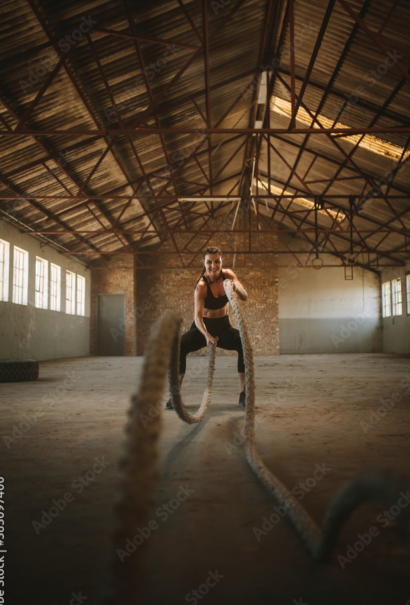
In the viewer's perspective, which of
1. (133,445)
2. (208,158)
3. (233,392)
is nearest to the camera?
(133,445)

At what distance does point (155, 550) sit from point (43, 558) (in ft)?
1.25

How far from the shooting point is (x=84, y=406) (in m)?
4.91

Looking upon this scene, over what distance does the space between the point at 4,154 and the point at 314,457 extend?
917cm

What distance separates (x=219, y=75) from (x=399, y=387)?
24.8 ft

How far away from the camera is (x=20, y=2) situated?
598 centimetres

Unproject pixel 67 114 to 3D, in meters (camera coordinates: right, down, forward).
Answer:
(-2.72, -3.72, 8.83)

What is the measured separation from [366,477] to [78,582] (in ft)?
3.11

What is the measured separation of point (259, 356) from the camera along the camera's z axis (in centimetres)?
1870

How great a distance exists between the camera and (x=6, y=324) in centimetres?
1206

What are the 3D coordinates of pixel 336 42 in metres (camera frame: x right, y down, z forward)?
(2.46, -4.86, 8.31)

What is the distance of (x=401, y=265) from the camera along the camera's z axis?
18.9 m

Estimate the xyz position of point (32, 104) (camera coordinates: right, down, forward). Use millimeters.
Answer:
(-2501, -2883, 6503)

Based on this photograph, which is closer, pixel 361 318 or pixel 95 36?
pixel 95 36

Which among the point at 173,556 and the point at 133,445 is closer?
the point at 133,445

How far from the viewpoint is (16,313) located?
1261 centimetres

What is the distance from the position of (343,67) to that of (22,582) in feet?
32.7

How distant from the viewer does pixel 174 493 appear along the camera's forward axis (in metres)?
2.11

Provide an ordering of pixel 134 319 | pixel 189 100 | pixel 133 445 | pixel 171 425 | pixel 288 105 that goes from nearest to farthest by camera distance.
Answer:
pixel 133 445
pixel 171 425
pixel 189 100
pixel 288 105
pixel 134 319

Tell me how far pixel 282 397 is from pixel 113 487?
3735 millimetres

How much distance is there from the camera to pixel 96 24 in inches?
266

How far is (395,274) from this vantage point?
766 inches
